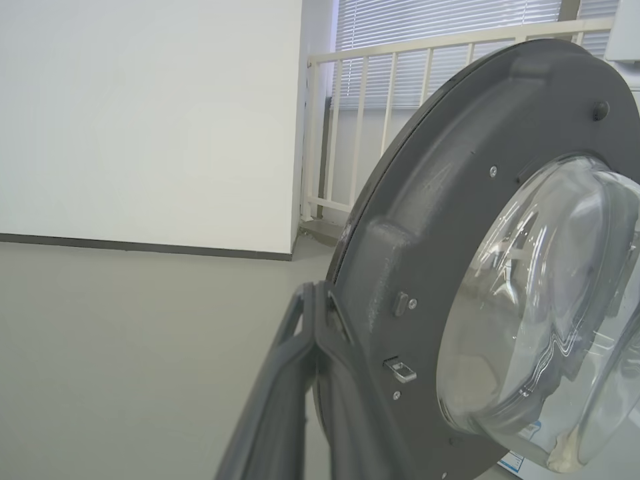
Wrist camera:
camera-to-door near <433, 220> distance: 19.3 centimetres
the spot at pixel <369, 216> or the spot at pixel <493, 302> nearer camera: the spot at pixel <369, 216>
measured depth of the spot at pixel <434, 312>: 21.7 centimetres
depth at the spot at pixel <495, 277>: 22.7 centimetres
